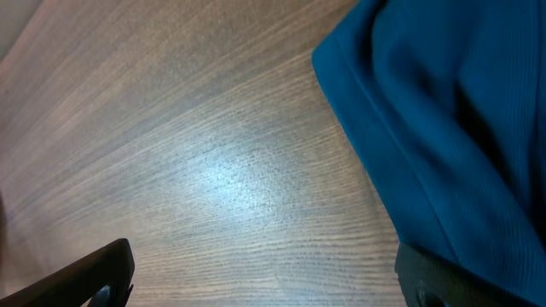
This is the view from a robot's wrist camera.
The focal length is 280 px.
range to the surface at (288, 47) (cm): 17.6
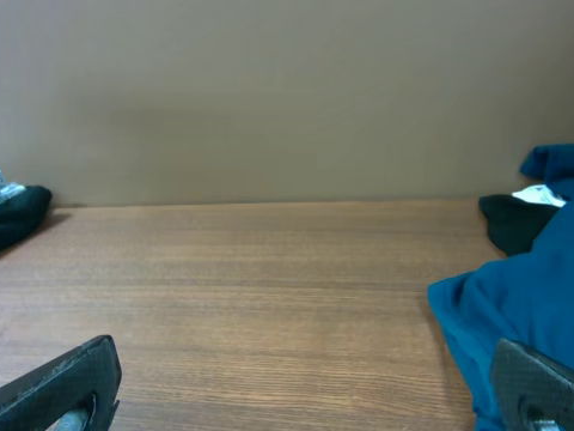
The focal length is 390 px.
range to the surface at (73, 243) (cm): 58.8
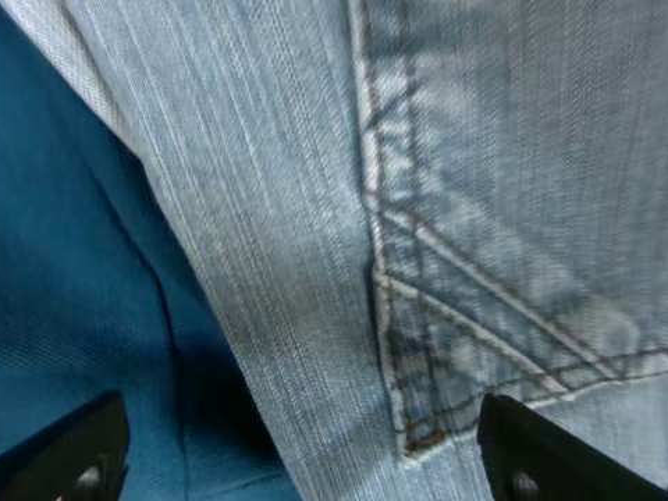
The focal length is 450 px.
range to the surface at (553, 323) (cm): 9.5
